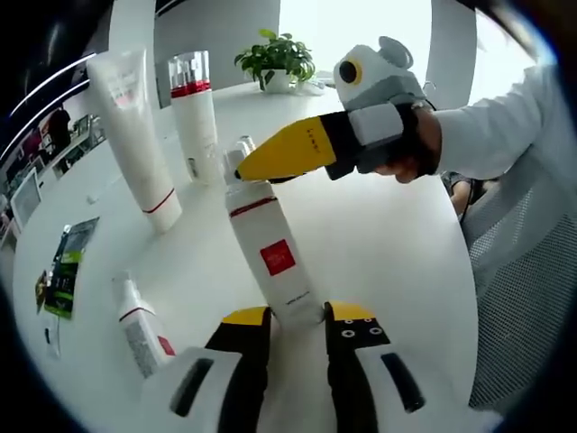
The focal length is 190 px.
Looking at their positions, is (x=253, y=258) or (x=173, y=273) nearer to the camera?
(x=253, y=258)

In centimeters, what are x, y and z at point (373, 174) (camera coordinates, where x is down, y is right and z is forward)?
(-6.3, 12.2, 26.0)

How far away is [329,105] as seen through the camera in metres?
0.615

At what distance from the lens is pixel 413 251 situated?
16.4cm

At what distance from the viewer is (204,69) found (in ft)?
0.467

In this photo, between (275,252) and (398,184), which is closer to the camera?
(275,252)

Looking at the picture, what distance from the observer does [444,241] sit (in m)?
0.174

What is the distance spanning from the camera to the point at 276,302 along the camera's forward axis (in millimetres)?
100

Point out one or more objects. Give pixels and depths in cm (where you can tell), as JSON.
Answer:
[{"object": "red square label", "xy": [273, 253], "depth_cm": 9.7}, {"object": "white table", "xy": [397, 253], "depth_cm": 16.3}, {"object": "white sleeve", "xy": [505, 126]}, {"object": "red band", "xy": [190, 88]}, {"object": "green leaflet", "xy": [60, 271]}, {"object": "white tube", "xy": [135, 135]}]

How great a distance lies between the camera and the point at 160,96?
6.615ft

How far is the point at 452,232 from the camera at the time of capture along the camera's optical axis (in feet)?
0.603

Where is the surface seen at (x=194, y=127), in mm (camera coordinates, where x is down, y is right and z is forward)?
(-97, -106, 171)

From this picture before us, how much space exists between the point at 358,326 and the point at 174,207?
0.194m

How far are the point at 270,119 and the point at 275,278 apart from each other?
43.0 centimetres

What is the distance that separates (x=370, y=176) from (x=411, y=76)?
167 millimetres

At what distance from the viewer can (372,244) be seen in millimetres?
170

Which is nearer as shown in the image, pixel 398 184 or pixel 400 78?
pixel 400 78

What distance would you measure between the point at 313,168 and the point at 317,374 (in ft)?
0.417
